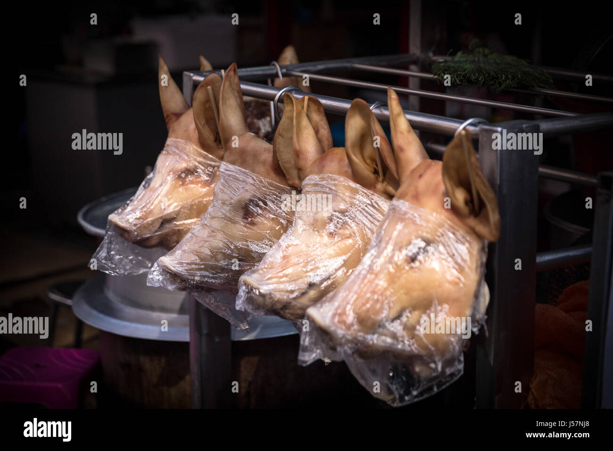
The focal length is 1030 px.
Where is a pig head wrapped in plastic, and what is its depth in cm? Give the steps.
Pixel: (414, 275)
Endpoints: (375, 396), (463, 130)
Size in pixels = √((463 − 375)² + (396 − 130)²) = 280 px
True size ≈ 44.5 cm
Distance = focal length × true size / size in pixels = 1030 × 44.5 / 280 = 163.7 cm
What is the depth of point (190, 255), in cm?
196.5
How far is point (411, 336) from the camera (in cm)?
163.7
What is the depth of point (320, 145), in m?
1.89
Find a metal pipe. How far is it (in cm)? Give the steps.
Pixel: (435, 95)
Endpoints: (288, 73), (575, 114)
Size in pixels = √((575 − 288)² + (114 − 73)²) = 290 px
True size ≈ 54.1 cm
Distance = focal length × true size / size in pixels = 1030 × 54.1 / 290 = 192.1 cm
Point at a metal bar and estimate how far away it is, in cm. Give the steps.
Pixel: (379, 111)
Endpoints: (190, 71), (477, 130)
Size in pixels = √((477 − 190)² + (130 − 71)²) = 293 px
True size ≈ 52.4 cm
Distance = focal length × true size / size in pixels = 1030 × 52.4 / 293 = 184.2 cm
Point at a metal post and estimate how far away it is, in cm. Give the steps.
Pixel: (506, 278)
Endpoints: (506, 405), (513, 123)
Size in pixels = √((513 − 506)² + (405 − 123)²) = 282 px
True size ≈ 47.1 cm
Distance = focal length × true size / size in pixels = 1030 × 47.1 / 282 = 172.0 cm
